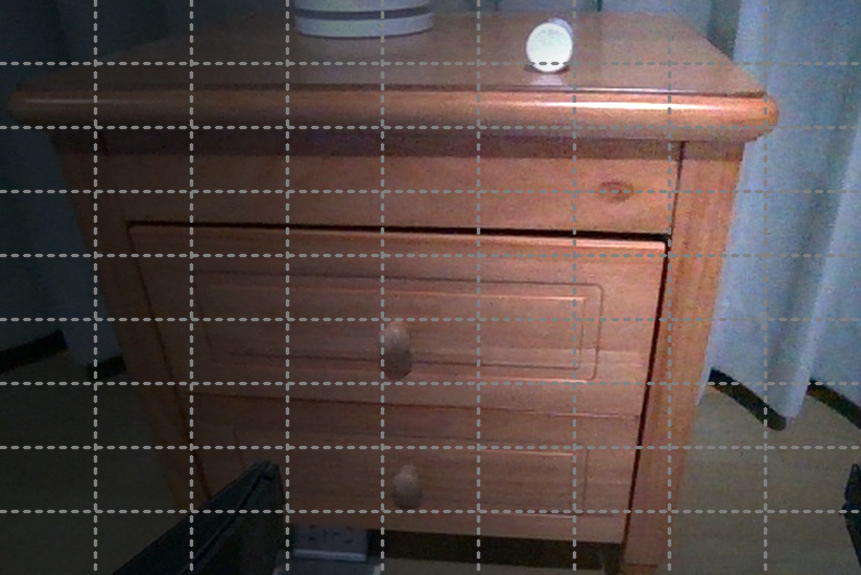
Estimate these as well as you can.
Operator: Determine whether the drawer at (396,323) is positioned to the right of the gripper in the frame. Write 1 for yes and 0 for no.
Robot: 0
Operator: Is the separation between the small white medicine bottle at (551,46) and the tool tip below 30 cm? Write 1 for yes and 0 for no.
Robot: 0
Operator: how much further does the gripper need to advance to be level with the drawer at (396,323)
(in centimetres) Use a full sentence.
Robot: In the gripper's forward direction, the gap from the tips to the drawer at (396,323) measures 37 cm.
